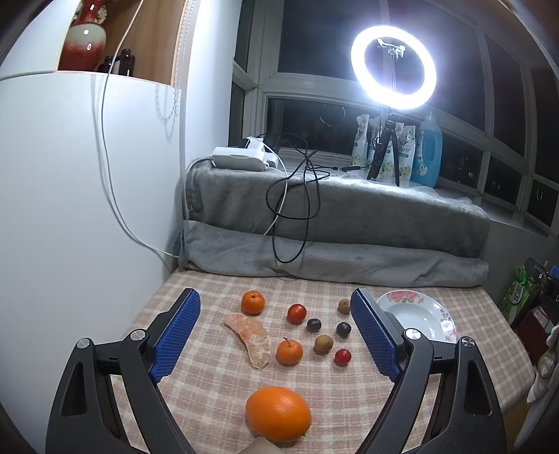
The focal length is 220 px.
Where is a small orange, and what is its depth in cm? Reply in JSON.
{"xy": [253, 301], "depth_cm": 34.4}
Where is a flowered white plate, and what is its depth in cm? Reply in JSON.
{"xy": [414, 309], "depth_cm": 33.9}
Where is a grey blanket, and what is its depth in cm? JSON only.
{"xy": [212, 249], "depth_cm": 44.8}
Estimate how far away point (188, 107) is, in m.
0.397
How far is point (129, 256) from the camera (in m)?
0.304
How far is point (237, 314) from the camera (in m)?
0.328
